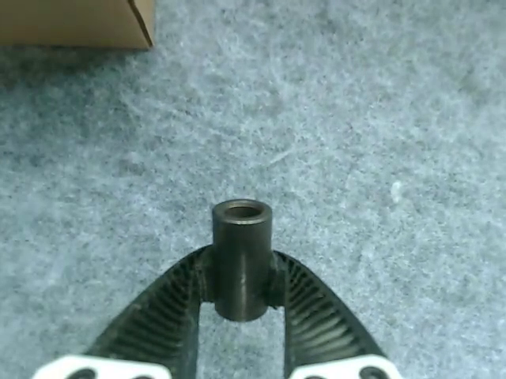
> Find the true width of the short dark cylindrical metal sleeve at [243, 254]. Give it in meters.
0.018 meters
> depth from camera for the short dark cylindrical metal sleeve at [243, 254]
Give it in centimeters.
10.5 centimeters
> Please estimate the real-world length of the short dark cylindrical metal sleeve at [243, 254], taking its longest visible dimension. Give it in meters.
0.038 meters
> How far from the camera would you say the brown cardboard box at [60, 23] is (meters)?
0.129 meters
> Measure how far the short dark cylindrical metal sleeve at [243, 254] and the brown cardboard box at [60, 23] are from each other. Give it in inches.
4.2 inches
